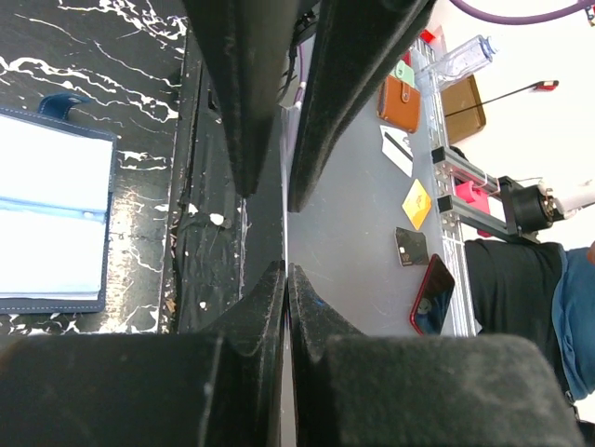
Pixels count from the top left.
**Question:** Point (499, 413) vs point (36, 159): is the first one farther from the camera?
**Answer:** nope

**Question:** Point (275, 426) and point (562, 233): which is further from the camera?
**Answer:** point (562, 233)

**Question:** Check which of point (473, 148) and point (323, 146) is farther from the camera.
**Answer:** point (473, 148)

